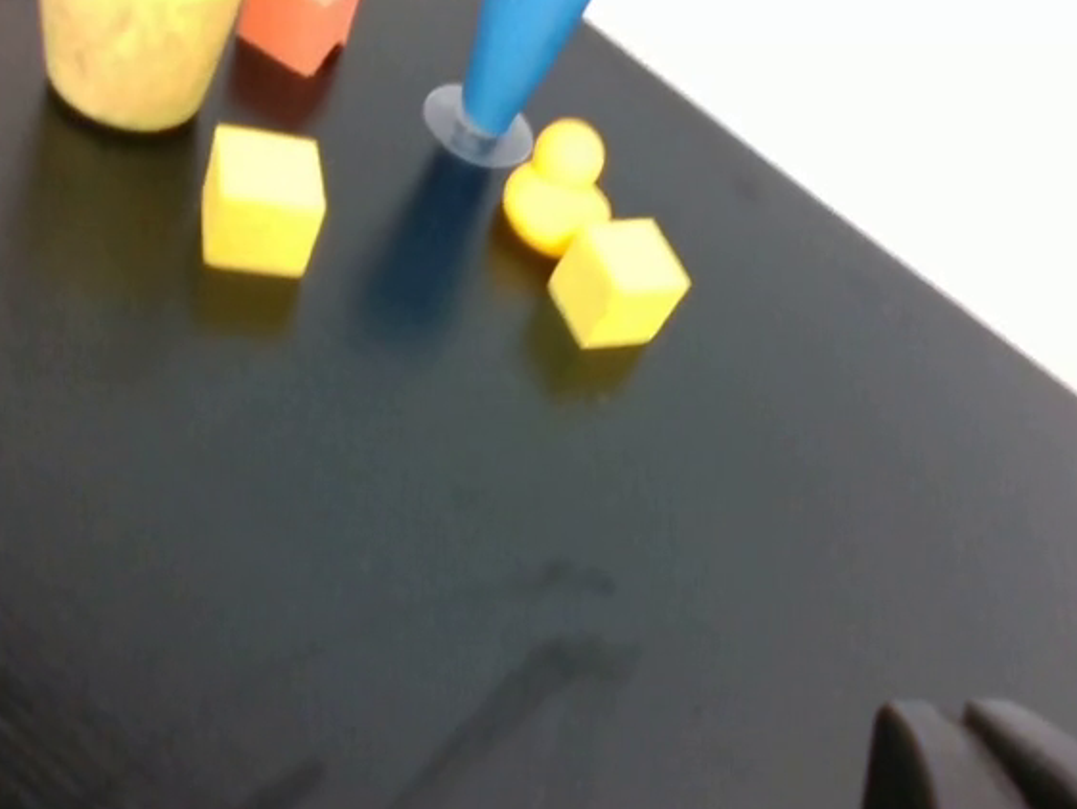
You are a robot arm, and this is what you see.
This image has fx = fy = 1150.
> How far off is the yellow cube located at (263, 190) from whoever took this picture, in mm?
406
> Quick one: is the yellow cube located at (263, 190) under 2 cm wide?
no
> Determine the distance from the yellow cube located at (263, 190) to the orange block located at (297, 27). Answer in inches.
5.0
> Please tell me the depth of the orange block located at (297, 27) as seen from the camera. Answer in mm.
495
